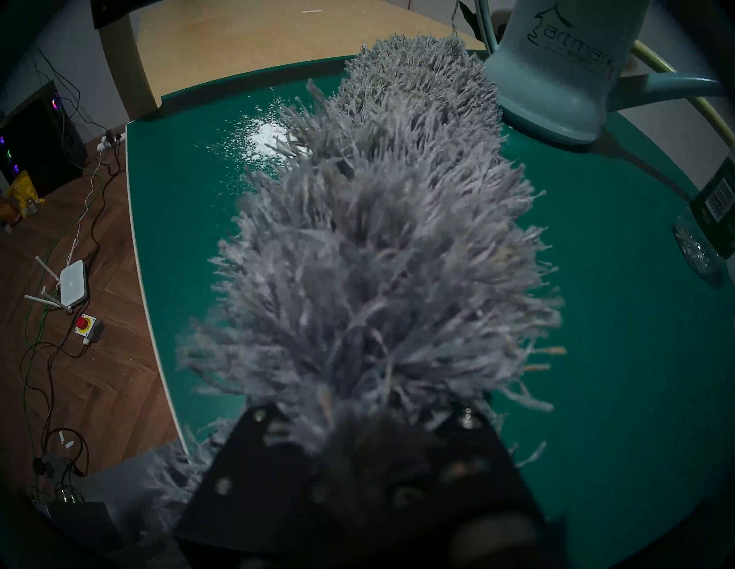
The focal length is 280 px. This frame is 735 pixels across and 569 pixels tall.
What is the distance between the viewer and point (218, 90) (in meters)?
0.22

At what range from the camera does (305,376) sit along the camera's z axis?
0.07 meters

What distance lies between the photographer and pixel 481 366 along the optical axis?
74mm

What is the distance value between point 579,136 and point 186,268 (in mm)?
320

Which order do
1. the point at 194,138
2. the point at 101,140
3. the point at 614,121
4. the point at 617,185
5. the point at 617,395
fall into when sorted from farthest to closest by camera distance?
the point at 101,140, the point at 614,121, the point at 617,185, the point at 194,138, the point at 617,395

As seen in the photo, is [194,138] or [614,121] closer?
[194,138]

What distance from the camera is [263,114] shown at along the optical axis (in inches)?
8.15

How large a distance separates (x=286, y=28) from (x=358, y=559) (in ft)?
2.04

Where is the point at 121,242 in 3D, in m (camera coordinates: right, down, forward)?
(-1.029, -0.173, 1.047)

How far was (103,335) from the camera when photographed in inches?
33.16

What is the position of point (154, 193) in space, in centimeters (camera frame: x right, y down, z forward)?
(-12.9, -5.6, 15.7)

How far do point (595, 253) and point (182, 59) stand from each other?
1.791 ft

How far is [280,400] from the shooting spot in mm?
70

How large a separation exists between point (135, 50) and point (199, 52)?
256 mm

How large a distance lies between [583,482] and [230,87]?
0.37 metres

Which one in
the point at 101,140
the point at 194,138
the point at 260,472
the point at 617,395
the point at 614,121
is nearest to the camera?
the point at 260,472

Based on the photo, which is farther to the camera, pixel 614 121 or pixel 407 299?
pixel 614 121

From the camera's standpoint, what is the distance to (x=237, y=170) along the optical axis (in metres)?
0.17

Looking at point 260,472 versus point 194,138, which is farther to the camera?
point 194,138

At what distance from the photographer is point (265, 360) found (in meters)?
0.07

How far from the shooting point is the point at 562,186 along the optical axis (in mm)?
197

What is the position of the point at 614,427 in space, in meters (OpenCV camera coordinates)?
(0.121, 0.070, 0.109)
